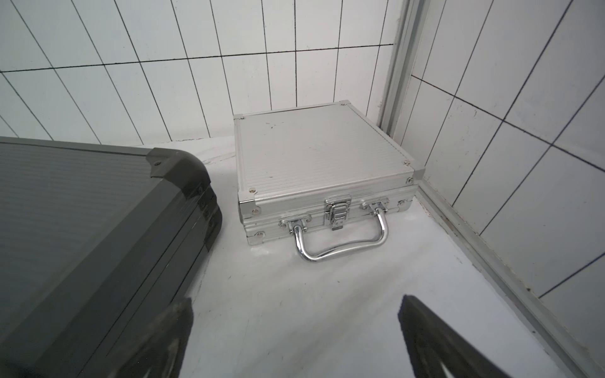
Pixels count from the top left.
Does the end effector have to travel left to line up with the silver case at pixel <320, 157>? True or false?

false

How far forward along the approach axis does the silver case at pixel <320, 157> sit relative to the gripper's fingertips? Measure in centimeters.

19.4 cm

